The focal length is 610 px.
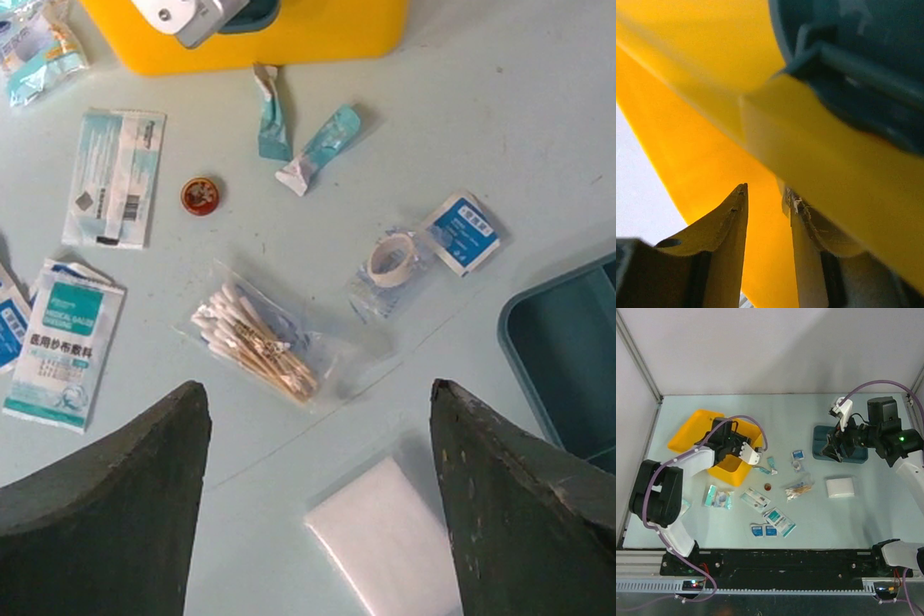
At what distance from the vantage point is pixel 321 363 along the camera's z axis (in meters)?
0.41

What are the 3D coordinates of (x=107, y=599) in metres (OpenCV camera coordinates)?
(-0.026, 0.038, 0.078)

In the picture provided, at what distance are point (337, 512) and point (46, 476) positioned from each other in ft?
1.01

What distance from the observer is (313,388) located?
40.5 centimetres

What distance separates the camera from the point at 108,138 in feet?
1.47

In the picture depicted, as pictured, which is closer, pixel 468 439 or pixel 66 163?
pixel 468 439

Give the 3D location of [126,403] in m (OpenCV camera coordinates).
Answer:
(-0.123, 0.064, 0.414)

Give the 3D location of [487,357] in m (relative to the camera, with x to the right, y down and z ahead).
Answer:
(0.119, 0.033, 0.402)

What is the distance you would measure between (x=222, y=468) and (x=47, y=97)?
0.30 meters

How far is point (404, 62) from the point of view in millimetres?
446

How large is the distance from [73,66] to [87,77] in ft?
0.05

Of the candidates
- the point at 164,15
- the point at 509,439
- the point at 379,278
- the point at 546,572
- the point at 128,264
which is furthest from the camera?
the point at 128,264

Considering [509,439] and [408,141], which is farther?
[408,141]

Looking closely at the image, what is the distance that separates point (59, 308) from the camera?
42.3 centimetres

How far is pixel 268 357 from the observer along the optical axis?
40.2cm

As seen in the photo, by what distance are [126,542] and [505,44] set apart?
1.489 ft

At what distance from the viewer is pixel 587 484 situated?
83 millimetres

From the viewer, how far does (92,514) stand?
0.07 meters

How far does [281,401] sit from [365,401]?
56 mm

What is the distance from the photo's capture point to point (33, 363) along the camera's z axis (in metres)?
0.42

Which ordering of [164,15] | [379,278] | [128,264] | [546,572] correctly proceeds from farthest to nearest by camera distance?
[128,264]
[379,278]
[164,15]
[546,572]

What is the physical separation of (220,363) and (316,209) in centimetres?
12.5

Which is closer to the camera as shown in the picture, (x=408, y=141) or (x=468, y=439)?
(x=468, y=439)
